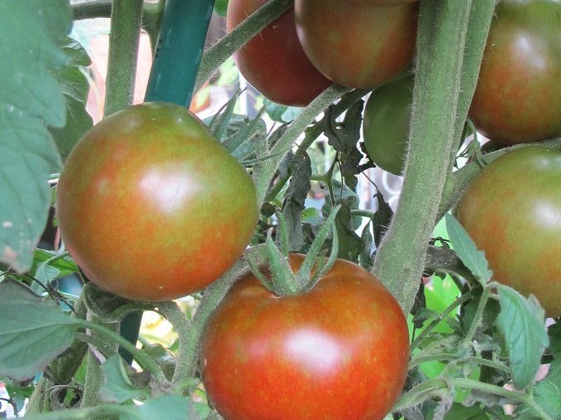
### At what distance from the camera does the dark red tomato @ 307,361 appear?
Roughly 42.4 centimeters.

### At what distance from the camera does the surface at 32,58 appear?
Roughly 37.9 centimeters.

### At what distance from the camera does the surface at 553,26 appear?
Roughly 52.1 centimeters.

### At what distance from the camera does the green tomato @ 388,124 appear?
Roughly 54.8 centimeters.

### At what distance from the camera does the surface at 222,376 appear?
Roughly 43.2 centimeters.

